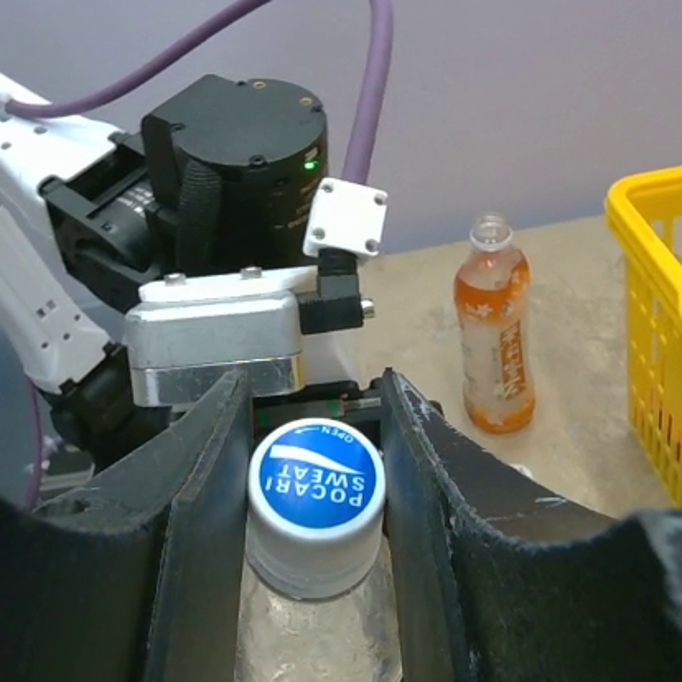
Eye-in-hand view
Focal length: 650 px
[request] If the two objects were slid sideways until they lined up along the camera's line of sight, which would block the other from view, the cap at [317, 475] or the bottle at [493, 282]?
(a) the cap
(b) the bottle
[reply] (a)
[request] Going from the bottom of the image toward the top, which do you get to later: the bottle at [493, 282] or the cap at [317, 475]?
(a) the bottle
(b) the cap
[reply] (a)
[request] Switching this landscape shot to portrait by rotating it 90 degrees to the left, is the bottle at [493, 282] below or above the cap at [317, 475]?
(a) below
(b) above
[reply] (b)
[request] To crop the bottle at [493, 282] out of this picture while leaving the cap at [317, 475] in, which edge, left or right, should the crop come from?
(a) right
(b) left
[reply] (a)
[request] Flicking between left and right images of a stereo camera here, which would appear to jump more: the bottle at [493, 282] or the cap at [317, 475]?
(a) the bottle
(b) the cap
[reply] (b)
